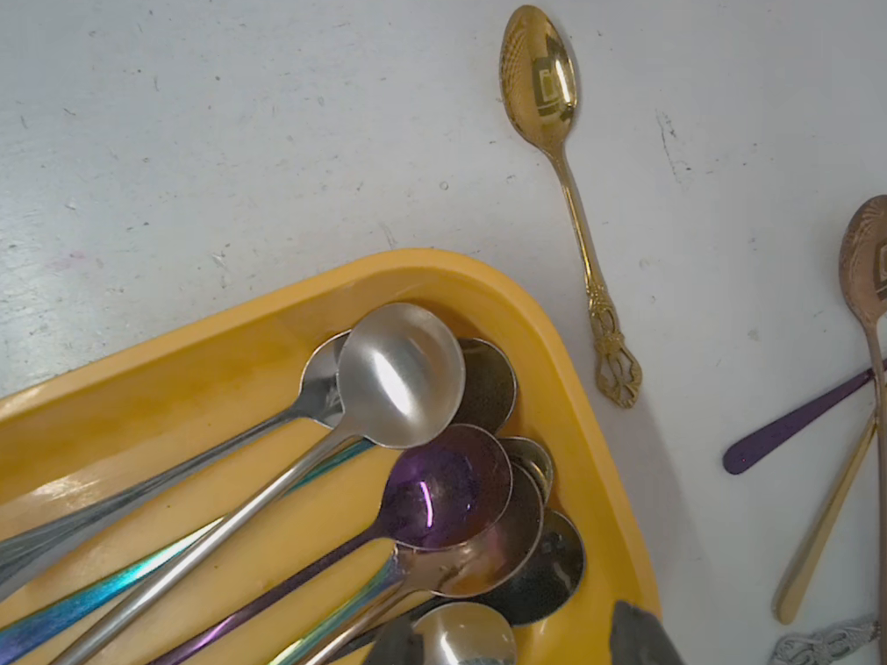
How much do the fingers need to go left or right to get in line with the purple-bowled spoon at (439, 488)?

Left by 1.5 cm.

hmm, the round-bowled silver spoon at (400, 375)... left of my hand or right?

Left.

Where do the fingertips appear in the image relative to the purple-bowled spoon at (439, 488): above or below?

Below.

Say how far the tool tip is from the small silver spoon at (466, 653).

14.0 cm.

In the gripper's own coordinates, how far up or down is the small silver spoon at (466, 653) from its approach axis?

Down by 11.7 cm.

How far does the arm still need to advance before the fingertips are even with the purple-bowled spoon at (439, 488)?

9.6 cm.

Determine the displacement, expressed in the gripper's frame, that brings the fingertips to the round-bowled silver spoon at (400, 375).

Left by 2.8 cm / down by 2.4 cm / forward by 10.6 cm.

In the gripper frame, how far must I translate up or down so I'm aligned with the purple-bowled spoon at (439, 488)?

Down by 6.1 cm.

